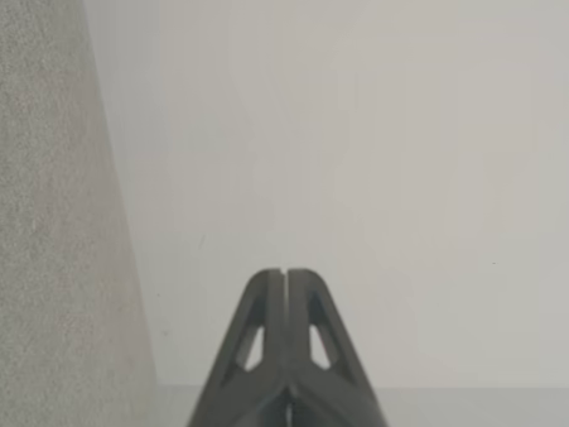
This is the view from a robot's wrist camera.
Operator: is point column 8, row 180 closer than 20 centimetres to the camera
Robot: no
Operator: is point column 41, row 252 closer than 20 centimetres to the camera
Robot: no
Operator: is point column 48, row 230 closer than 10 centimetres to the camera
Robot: no
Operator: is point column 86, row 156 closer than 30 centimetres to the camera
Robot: no
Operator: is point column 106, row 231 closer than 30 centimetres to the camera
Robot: no
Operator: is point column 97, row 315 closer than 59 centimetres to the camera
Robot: yes
